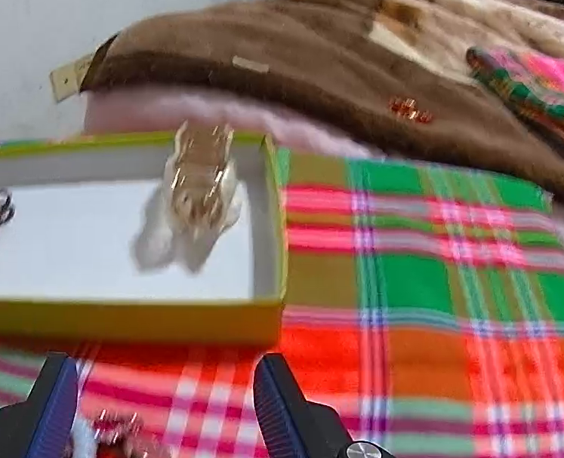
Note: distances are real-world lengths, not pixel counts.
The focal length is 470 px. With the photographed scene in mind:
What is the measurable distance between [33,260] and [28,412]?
19.8 centimetres

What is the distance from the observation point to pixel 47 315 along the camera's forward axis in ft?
0.640

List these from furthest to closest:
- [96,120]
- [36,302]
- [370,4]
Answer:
[370,4], [96,120], [36,302]

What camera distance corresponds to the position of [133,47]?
494 millimetres

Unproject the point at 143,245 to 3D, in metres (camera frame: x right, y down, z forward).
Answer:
(-0.082, 0.010, 0.265)

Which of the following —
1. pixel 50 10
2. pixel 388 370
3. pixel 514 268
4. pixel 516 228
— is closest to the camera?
pixel 388 370

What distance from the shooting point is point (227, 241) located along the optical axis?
27.2 cm

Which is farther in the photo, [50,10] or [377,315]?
[50,10]

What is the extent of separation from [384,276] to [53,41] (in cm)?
112.6

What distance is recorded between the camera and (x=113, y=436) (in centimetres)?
16.7

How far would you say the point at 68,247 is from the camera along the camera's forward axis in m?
0.262

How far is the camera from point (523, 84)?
57.2 cm

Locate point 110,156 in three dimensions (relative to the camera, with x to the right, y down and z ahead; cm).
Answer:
(-11.9, -5.2, 31.0)

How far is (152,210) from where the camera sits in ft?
0.957

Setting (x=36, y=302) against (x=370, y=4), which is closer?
(x=36, y=302)

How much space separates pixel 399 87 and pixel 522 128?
16.2cm

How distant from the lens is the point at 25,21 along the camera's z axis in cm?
92.8

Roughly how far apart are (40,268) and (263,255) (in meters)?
0.132

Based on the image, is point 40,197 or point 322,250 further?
point 40,197

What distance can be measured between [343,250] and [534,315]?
0.124m

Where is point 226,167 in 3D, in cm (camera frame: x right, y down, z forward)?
(-3.0, -3.3, 25.1)

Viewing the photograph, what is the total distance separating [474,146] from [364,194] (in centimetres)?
19.5

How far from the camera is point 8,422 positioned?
0.074 metres
